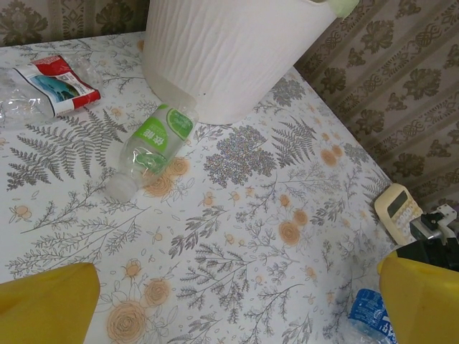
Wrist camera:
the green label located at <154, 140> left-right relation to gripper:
left
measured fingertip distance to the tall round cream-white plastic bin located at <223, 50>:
312 mm
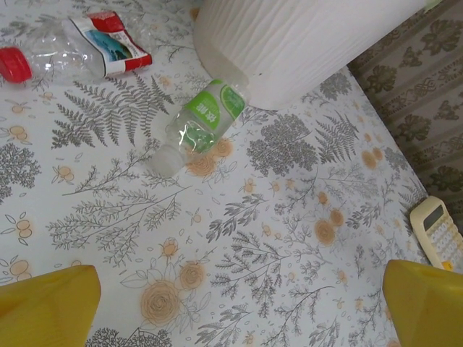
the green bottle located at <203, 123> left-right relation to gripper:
left
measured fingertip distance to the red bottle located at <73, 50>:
326 mm
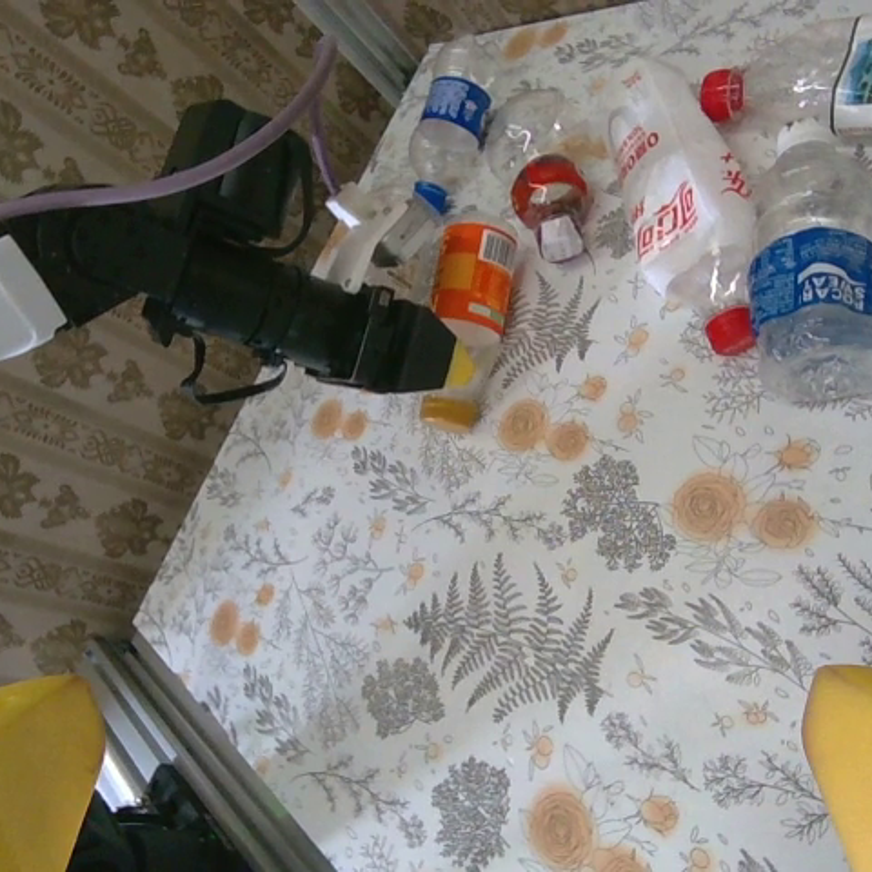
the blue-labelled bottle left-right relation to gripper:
right
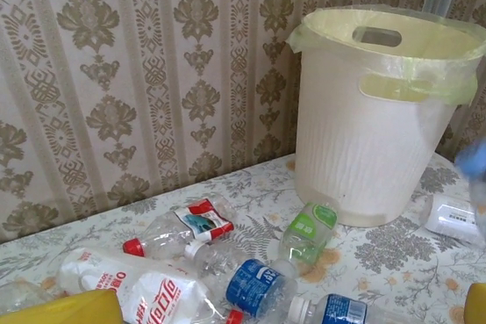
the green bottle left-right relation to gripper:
right
